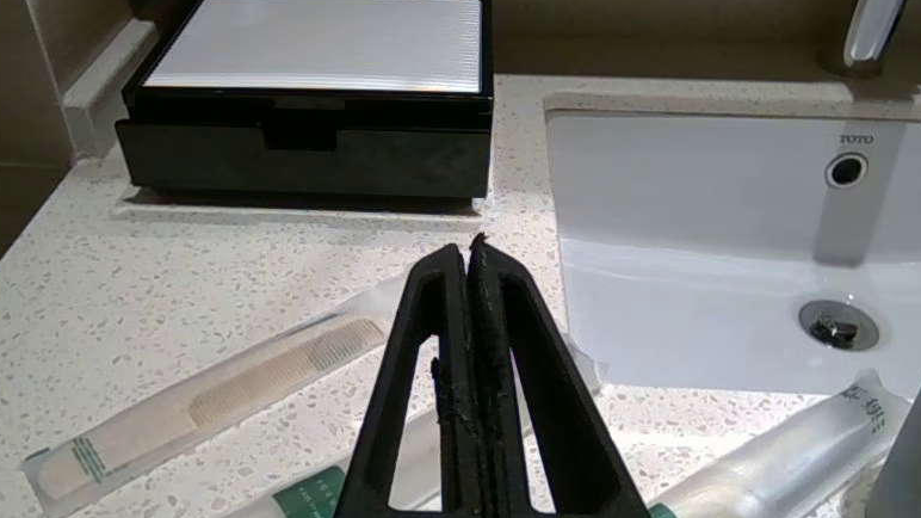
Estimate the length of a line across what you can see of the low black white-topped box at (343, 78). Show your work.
Physical size ≈ 20.9 cm
Edge pixels: (133, 78), (490, 78)
Size in pixels = 490 − 133 = 357 px
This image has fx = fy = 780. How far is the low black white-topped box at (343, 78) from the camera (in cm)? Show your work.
Depth = focal length × physical size ÷ size in pixels = 780 × 20.9 ÷ 357 = 45.7 cm
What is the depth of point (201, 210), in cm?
47.3
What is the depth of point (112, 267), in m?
0.433
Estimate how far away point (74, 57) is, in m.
0.508
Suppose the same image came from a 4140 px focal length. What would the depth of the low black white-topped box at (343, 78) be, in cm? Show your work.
Depth = focal length × physical size ÷ size in pixels = 4140 × 20.9 ÷ 357 = 242.4 cm
